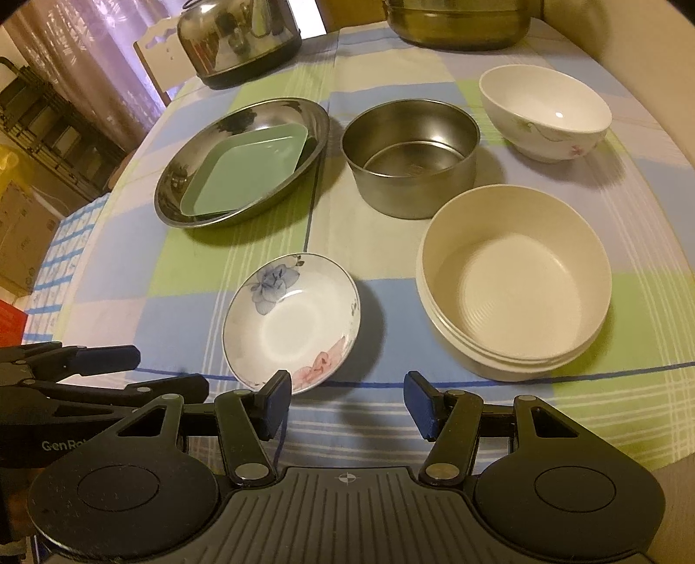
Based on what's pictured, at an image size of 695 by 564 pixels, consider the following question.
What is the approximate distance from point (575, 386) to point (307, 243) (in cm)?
22.5

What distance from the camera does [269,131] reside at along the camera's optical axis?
0.345 meters

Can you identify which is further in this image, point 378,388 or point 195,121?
point 195,121

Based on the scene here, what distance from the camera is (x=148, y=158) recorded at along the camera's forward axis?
1.450 ft

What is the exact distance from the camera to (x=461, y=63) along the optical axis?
1.138 ft

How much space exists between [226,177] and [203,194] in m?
0.032

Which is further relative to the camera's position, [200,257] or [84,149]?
[84,149]

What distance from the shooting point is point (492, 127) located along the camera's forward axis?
273 millimetres

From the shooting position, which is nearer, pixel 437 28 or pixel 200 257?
pixel 200 257

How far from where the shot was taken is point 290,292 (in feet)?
0.782

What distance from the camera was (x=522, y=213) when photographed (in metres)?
0.188

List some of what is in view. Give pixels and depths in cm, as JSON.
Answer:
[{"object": "cream plastic bowl", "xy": [514, 277], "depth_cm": 20.0}, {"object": "steel bowl", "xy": [411, 156], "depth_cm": 27.4}, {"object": "green square plate", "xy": [247, 173], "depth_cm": 32.7}, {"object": "small floral dish", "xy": [291, 321], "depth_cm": 23.0}, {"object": "large steel plate", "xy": [169, 195], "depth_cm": 31.5}, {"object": "steel kettle", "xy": [239, 39], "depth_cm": 40.2}]

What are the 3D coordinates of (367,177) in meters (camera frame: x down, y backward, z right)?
(-0.087, -0.220, 0.015)

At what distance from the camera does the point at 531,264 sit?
0.658 feet

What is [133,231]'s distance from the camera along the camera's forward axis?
0.347m

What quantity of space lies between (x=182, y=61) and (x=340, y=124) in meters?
1.462

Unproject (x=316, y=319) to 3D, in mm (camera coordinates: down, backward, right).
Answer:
(14, -224, -20)

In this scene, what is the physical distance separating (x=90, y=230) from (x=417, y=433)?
52.01 inches
